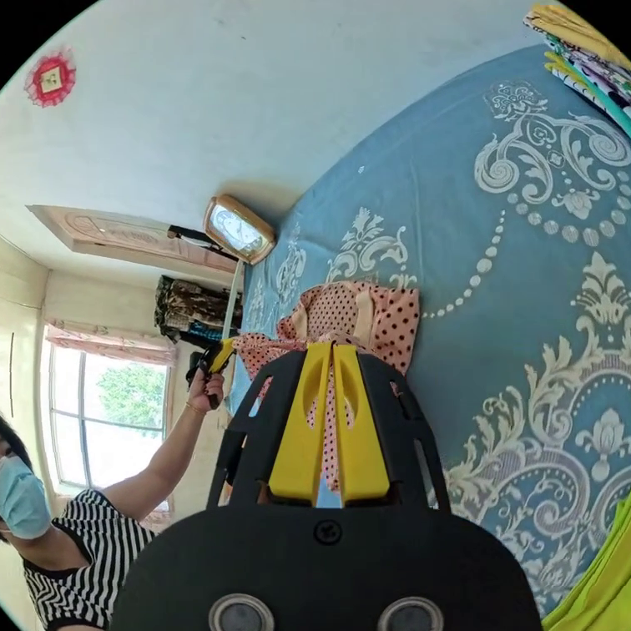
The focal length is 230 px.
Looking at this photo, is point 209,292 farther from the camera than point 303,176?
(1) No
(2) Yes
2
Tell me the distance from the viewpoint to point 189,347.
(1) 3.12 m
(2) 6.36 m
(3) 1.53 m
(4) 12.94 m
1
How far do you reckon point 184,319 is from point 179,335?
(1) 0.44 m
(2) 0.28 m
2
Looking at this photo, what's the depth of point 299,177?
(1) 0.57 m
(2) 0.83 m
2
